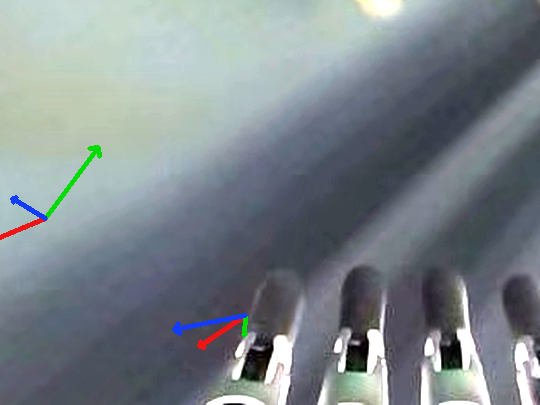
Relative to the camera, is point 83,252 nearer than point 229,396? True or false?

False.

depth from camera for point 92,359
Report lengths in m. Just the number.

0.203

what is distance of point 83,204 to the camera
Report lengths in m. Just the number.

0.197

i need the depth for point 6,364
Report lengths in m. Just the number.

0.192

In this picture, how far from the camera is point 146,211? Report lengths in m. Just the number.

0.206

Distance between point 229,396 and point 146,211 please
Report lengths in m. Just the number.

0.094

